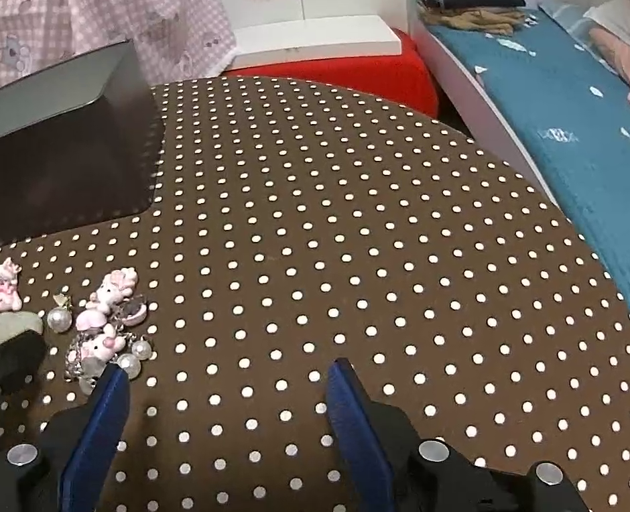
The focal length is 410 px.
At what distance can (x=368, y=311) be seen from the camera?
0.518ft

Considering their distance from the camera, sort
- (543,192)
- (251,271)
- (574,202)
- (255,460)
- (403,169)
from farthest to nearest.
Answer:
(543,192) > (574,202) > (403,169) > (251,271) > (255,460)

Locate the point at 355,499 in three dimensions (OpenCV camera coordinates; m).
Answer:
(0.016, 0.074, 0.112)

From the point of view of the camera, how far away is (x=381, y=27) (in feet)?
3.97

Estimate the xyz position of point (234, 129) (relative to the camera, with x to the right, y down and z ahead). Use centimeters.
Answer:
(-4.9, -8.1, 25.0)

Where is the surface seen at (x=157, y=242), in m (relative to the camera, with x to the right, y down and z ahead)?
(-0.075, -0.007, 0.189)

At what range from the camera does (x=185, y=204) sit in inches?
8.09

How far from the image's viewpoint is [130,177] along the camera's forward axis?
7.43 inches

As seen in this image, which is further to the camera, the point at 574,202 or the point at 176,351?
the point at 574,202

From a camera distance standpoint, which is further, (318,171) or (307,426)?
(318,171)

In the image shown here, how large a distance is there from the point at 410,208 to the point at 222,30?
1173 millimetres

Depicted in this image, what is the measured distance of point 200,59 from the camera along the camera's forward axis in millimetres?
1058

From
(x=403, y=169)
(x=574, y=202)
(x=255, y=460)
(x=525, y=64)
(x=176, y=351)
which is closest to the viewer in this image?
(x=255, y=460)

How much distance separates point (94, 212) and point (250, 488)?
0.528 ft

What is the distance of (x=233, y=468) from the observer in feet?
0.39

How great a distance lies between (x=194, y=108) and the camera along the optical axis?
0.27 meters

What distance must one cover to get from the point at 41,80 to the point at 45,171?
77 millimetres

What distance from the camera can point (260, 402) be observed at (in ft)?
0.45

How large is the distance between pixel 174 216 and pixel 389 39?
1.17 metres

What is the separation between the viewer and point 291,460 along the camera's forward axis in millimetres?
122

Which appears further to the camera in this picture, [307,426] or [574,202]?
[574,202]

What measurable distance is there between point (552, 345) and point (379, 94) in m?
1.19

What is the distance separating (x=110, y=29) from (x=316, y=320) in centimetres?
78.8
